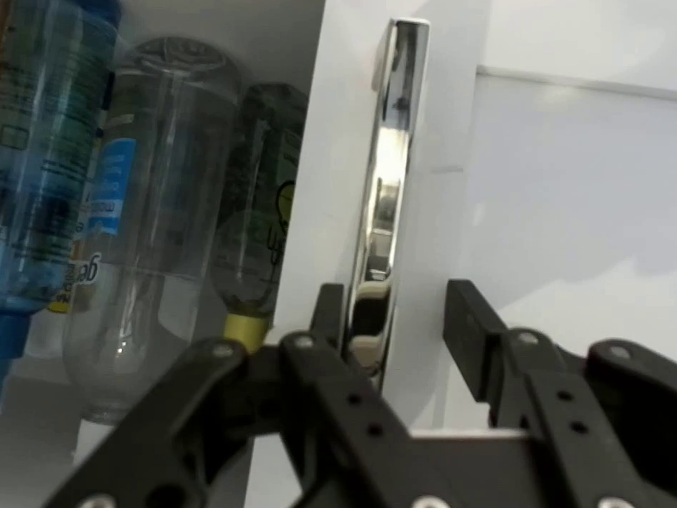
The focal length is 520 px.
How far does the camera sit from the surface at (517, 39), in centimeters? 19.1 centimeters
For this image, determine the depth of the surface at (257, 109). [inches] 12.3 inches
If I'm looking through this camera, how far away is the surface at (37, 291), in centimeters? 22.6 centimeters
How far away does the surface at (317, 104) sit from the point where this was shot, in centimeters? 18.3 centimeters
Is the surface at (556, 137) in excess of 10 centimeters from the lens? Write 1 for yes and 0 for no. 1
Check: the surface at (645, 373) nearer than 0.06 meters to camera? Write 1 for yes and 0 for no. 0
